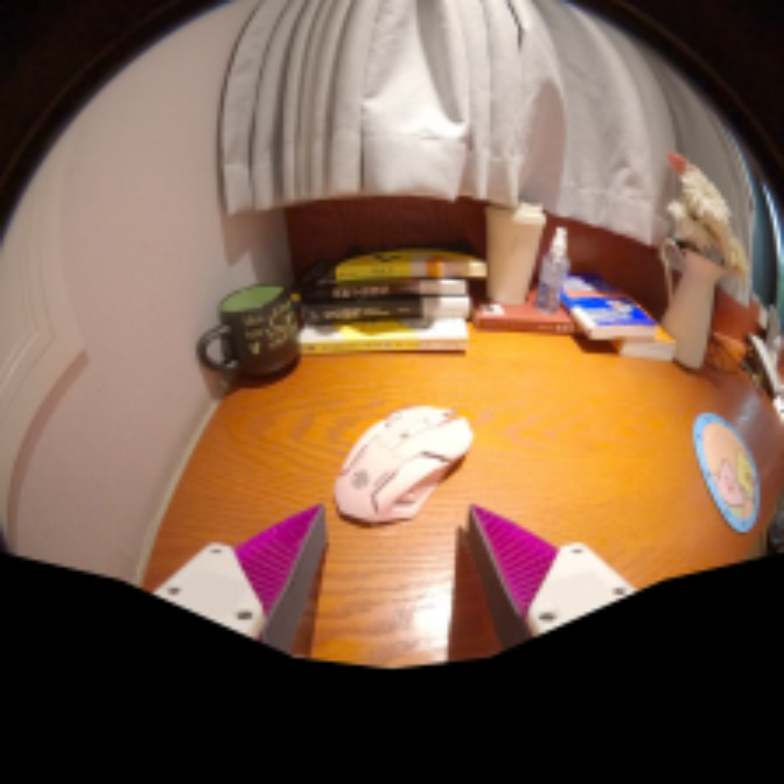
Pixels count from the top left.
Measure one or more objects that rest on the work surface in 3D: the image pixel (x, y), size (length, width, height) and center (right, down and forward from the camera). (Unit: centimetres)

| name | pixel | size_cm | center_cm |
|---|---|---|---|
| white computer mouse | [393, 467] | [11.8, 6.3, 4.1] | [1.0, 5.3, 23.0] |

